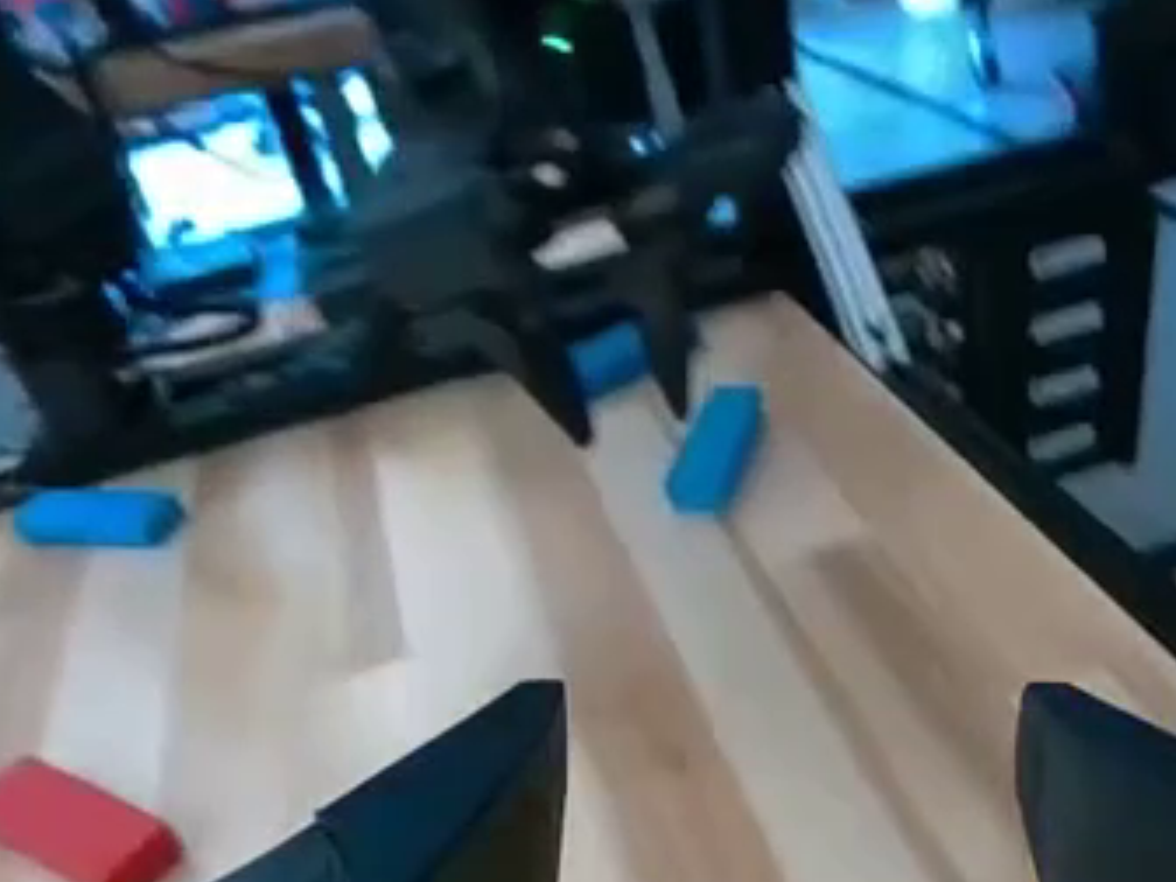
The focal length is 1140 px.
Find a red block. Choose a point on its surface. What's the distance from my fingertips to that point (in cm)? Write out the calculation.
Where the fingertips would meet: at (801, 738), depth: about 11.0 cm
Red block: at (43, 810), depth: about 35.2 cm
Ahead = object depth - fingertip depth = 35.2 - 11.0 = 24.2 cm
Right of the fingertips: about -21.4 cm
Down from the fingertips: about 6.6 cm
Straight-line distance = sqrt(ahead^2 + right^2 + down^2) = sqrt(24.2^2 + (-21.4)^2 + 6.6^2) = 33.0 cm
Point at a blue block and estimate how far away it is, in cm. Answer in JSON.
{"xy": [712, 460], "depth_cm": 46.8}
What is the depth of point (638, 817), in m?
0.33
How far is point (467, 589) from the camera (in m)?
0.44
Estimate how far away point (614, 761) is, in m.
0.35
